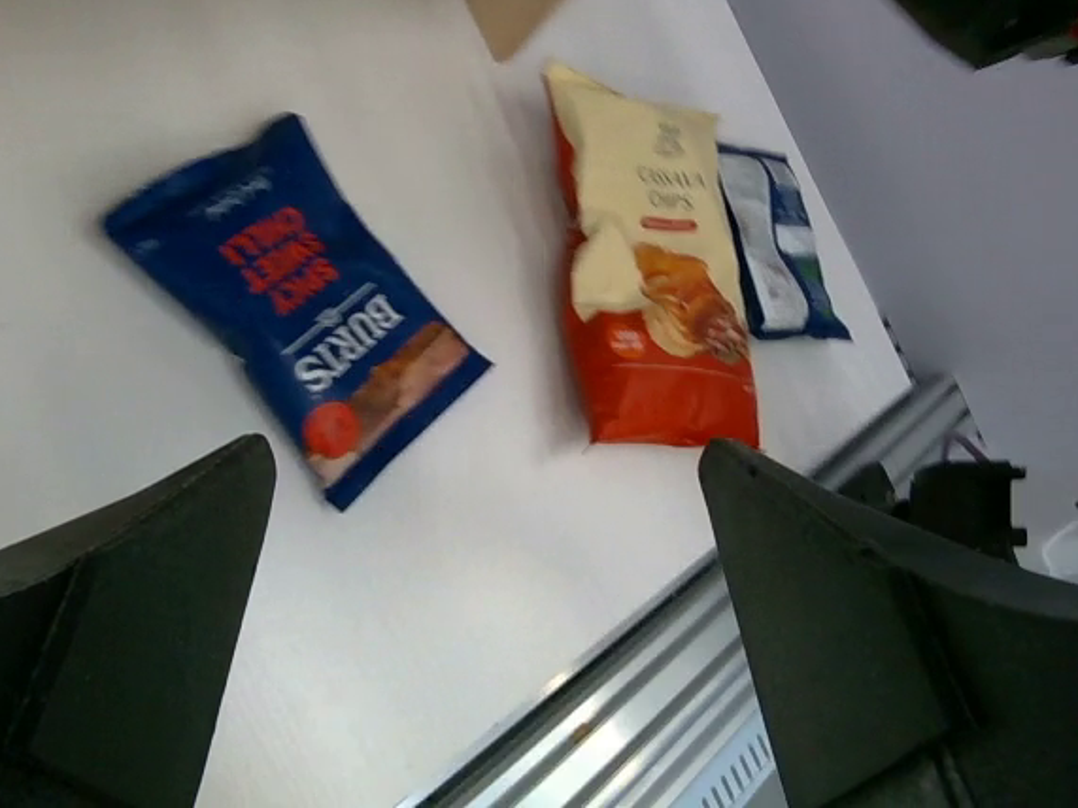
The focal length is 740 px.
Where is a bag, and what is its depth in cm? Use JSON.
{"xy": [248, 233], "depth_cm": 38.4}
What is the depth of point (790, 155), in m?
0.755
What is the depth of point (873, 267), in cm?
82.7
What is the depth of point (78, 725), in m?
0.080
